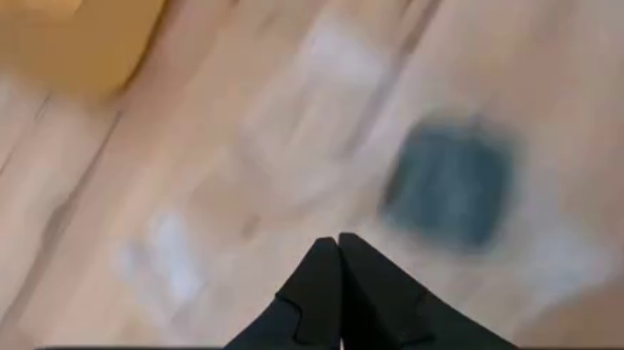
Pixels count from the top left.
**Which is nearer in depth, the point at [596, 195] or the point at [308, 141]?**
The closer one is the point at [596, 195].

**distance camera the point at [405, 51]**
28.5 cm, roughly.

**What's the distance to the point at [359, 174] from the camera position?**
27.5 cm or so.

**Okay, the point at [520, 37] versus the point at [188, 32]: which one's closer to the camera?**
The point at [520, 37] sits closer.

